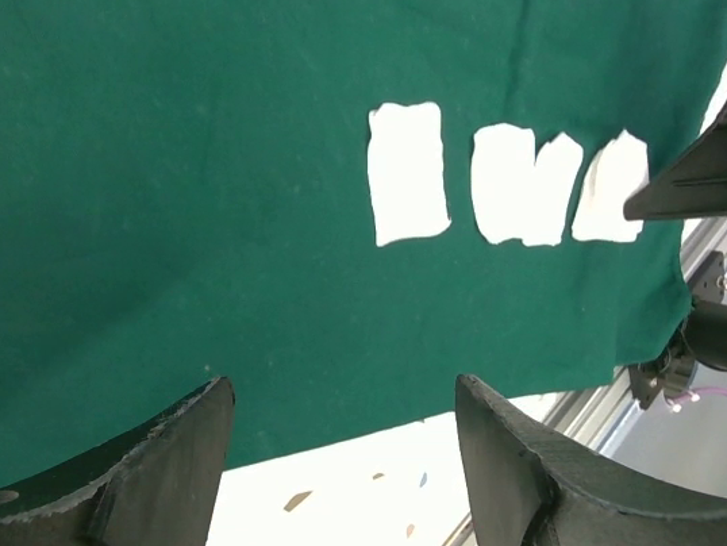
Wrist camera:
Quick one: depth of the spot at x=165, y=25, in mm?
Somewhere near 192 mm.
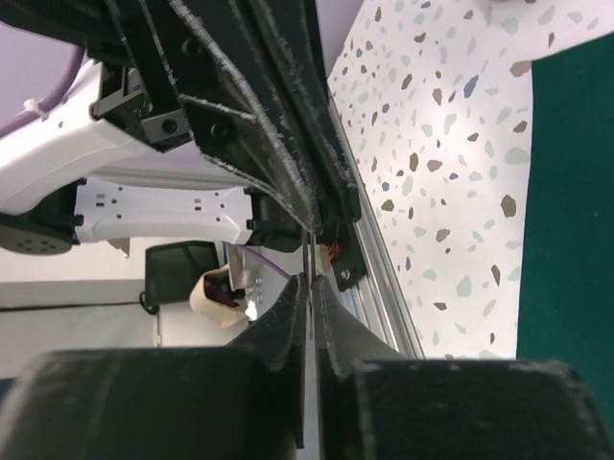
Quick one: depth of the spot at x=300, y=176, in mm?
Somewhere near 100 mm.
